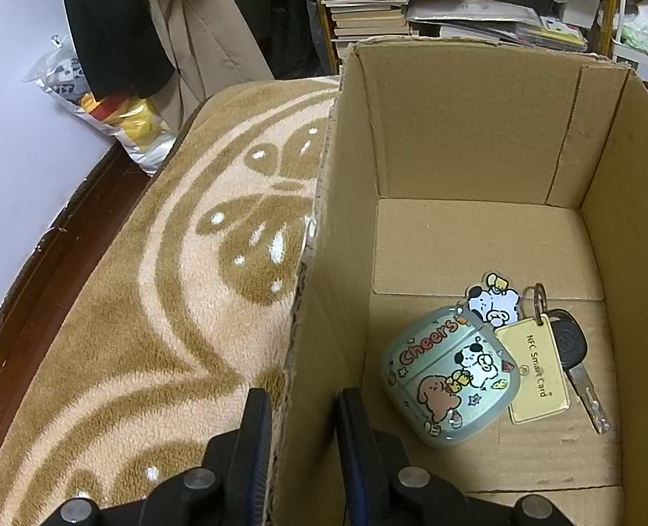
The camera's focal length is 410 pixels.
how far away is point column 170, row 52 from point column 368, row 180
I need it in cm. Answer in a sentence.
Measured point to point, point column 368, row 180 and point column 170, row 52 are 80.1 centimeters apart.
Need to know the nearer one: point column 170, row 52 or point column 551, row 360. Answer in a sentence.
Of point column 170, row 52 and point column 551, row 360, the lower depth value goes to point column 551, row 360.
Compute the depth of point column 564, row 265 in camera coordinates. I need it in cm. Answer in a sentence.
From where the picture was taken, point column 564, row 265 is about 19.6 centimeters away.
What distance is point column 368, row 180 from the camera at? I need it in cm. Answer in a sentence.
The estimated depth of point column 368, row 180 from the camera is 19.5 centimeters.
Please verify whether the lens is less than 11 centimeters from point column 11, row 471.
Nope.
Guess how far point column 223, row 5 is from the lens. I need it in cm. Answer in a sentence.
The camera is separated from point column 223, row 5 by 72.7 centimeters.
